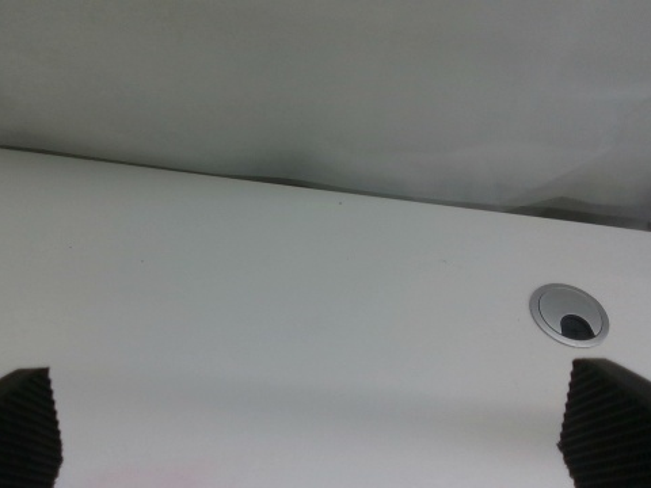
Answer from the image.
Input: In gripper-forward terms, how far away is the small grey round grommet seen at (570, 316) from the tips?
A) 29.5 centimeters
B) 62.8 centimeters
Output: A) 29.5 centimeters
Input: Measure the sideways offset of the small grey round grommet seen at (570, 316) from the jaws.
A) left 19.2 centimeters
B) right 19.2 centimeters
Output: B) right 19.2 centimeters
